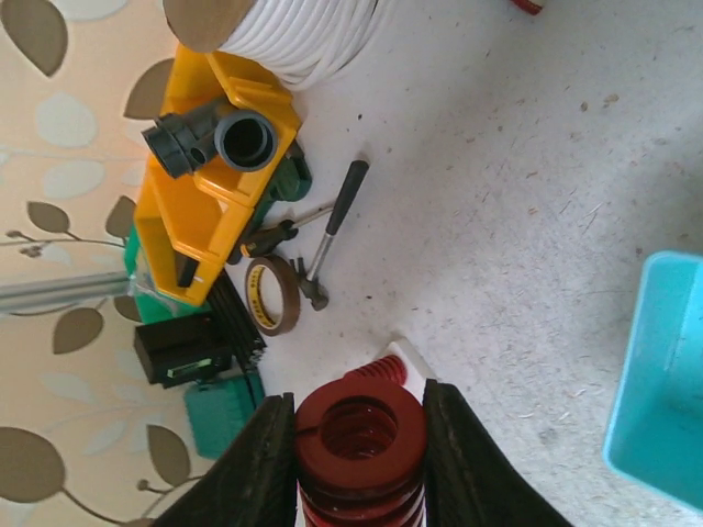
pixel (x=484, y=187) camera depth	0.306 m.
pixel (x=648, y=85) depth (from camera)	0.227 m.
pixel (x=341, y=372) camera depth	0.457 m.
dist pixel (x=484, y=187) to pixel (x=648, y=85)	0.110 m.
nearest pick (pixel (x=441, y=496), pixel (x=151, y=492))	Pixel (x=441, y=496).
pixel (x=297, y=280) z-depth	0.484 m.
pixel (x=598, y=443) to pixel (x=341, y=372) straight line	0.252 m.
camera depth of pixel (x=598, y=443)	0.268 m.
